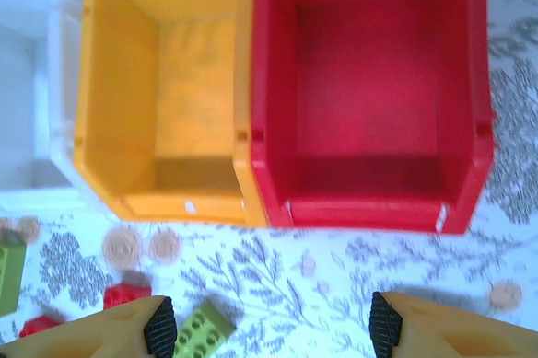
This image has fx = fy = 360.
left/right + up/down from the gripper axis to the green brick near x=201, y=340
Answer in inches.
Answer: To line the gripper up with the green brick near x=201, y=340 in its own frame, it should move 1.9 in to the left and 6.0 in down.
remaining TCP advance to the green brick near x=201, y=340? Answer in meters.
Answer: 0.118 m in the pointing direction.
